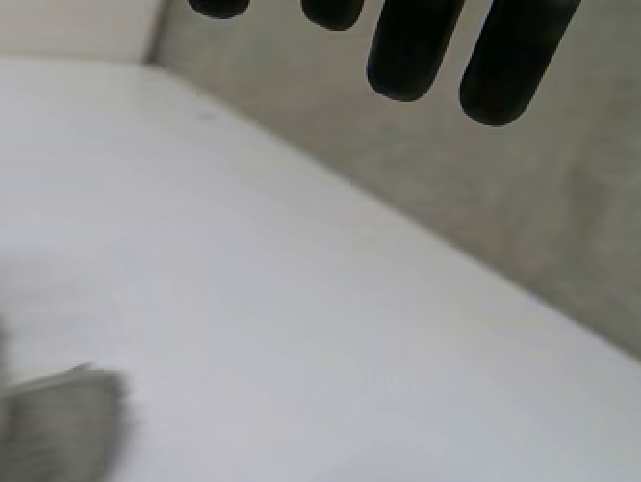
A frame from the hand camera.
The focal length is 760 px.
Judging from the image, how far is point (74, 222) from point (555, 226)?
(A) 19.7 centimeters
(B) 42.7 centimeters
B
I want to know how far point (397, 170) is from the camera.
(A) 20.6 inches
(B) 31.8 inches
B
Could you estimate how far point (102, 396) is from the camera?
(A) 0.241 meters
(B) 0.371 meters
B
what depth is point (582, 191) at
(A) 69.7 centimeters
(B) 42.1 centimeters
A
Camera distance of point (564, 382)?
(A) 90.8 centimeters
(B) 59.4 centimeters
B
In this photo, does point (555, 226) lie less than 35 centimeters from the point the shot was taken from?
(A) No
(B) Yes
A
